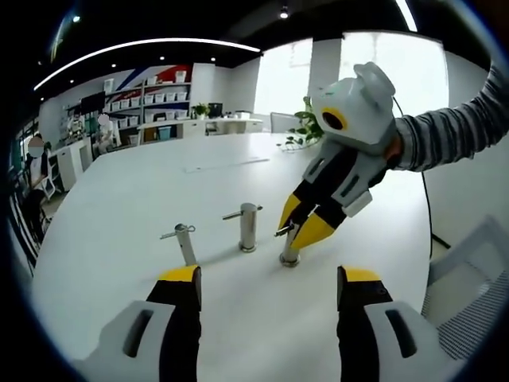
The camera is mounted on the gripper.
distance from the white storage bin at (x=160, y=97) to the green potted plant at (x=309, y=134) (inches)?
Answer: 192.8 inches
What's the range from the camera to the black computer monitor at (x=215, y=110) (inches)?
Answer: 138.2 inches
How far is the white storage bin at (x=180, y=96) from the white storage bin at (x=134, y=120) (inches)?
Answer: 61.8 inches
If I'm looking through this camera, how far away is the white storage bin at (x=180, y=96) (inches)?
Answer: 153.9 inches
